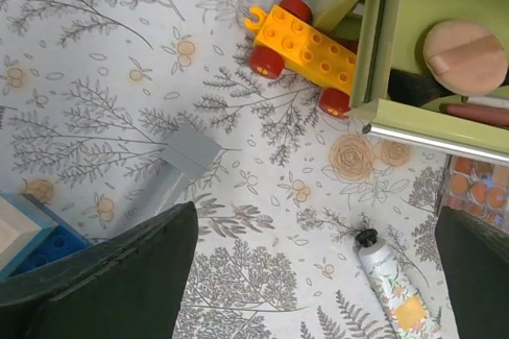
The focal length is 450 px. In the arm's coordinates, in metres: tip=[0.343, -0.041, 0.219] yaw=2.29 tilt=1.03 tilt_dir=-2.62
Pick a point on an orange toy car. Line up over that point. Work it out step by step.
Orange toy car: at (291, 46)
Spot straight below the gripper: (239, 219)
Offset right in the picture ≈ 0.031 m
Offset up in the picture ≈ 0.128 m
Picture right, in the arm's axes = (cos(yaw), sin(yaw)) = (cos(2.29), sin(2.29)) = (-0.659, 0.752)
Picture up, in the arm's axes = (-sin(yaw), cos(yaw)) = (-0.752, -0.659)
Move = offset right * picture right + offset up * picture up = 0.031 * (-0.659, 0.752) + 0.128 * (-0.752, -0.659) = (-0.117, -0.061) m
Target = tip + move = (0.343, -0.041) + (-0.117, -0.061) = (0.226, -0.102) m
Distance to move = sqrt((-0.117)^2 + (-0.061)^2) = 0.132 m
Lined up before the move (within 0.02 m)? 0.132 >= 0.02, so no
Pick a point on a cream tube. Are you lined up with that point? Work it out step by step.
Cream tube: at (416, 328)
Spot straight below the gripper: (239, 219)
Offset right in the picture ≈ 0.148 m
Offset up in the picture ≈ -0.091 m
Picture right, in the arm's axes = (cos(yaw), sin(yaw)) = (cos(2.29), sin(2.29)) = (-0.659, 0.752)
Picture up, in the arm's axes = (-sin(yaw), cos(yaw)) = (-0.752, -0.659)
Move = offset right * picture right + offset up * picture up = 0.148 * (-0.659, 0.752) + (-0.091) * (-0.752, -0.659) = (-0.029, 0.171) m
Target = tip + move = (0.343, -0.041) + (-0.029, 0.171) = (0.314, 0.130) m
Distance to move = sqrt((-0.029)^2 + 0.171^2) = 0.173 m
Lined up (within 0.02 m)? 0.173 >= 0.02, so no
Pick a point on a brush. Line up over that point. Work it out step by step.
Brush: at (413, 90)
Spot straight below the gripper: (239, 219)
Offset right in the picture ≈ 0.099 m
Offset up in the picture ≈ 0.083 m
Picture right, in the arm's axes = (cos(yaw), sin(yaw)) = (cos(2.29), sin(2.29)) = (-0.659, 0.752)
Picture up, in the arm's axes = (-sin(yaw), cos(yaw)) = (-0.752, -0.659)
Move = offset right * picture right + offset up * picture up = 0.099 * (-0.659, 0.752) + 0.083 * (-0.752, -0.659) = (-0.128, 0.020) m
Target = tip + move = (0.343, -0.041) + (-0.128, 0.020) = (0.215, -0.021) m
Distance to move = sqrt((-0.128)^2 + 0.020^2) = 0.130 m
Lined up before the move (within 0.02 m)? 0.130 >= 0.02, so no
